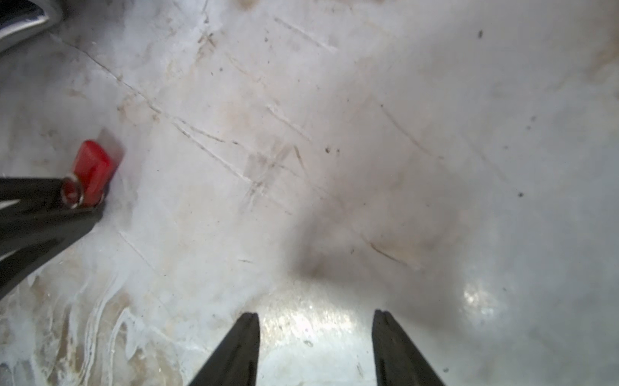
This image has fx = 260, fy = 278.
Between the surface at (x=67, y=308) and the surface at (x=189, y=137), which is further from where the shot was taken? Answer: The surface at (x=67, y=308)
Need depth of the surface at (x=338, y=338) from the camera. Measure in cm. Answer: About 11.3 cm
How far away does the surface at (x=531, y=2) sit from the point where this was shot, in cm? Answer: About 7.6 cm
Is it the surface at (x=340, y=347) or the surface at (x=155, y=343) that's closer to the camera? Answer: The surface at (x=340, y=347)
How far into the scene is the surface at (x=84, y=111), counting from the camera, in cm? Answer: About 14.7 cm
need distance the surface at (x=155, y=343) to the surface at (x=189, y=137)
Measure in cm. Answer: About 11.1 cm
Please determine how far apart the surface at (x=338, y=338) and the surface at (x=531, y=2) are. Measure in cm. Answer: About 13.4 cm
